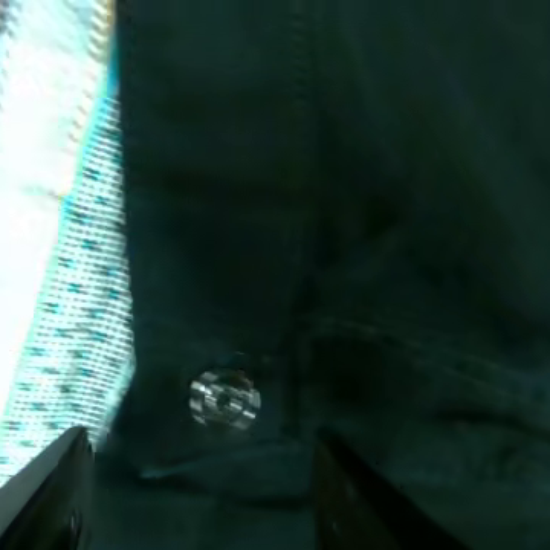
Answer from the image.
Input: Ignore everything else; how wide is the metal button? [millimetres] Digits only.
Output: 18
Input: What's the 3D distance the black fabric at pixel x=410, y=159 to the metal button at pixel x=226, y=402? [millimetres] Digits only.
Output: 77
